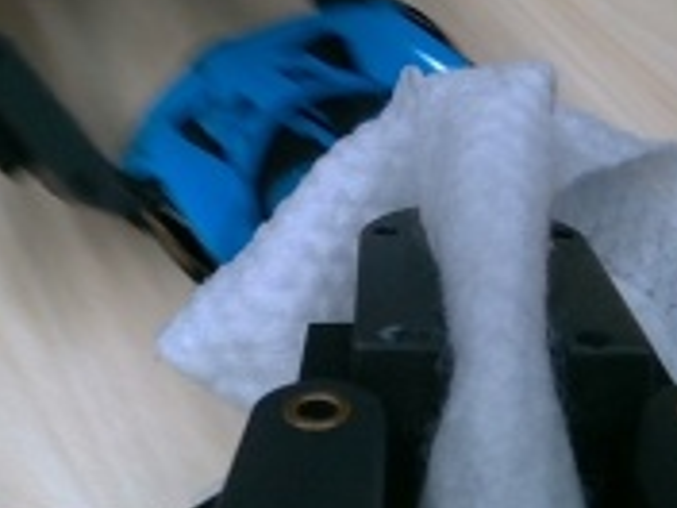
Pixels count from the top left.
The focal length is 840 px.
Q1. closer to camera: point [90, 51] or the white wipe seen at [490, 198]?
A1. The white wipe seen at [490, 198].

Q2. What's the distance from my viewpoint to the toy car seen at [259, 121]? Roughly is fine.
A2. 156 millimeters.

Q3. Point [90, 248] is less than 98 millimeters from camera, true?
A3. No.

Q4. Identify whichever of point [571, 413] and point [13, 305] lies farther from the camera.
A4. Point [13, 305].

Q5. Any idea how far point [478, 194] is from the toy car seen at [259, 121]? Roughly is fine.
A5. 73 millimeters.

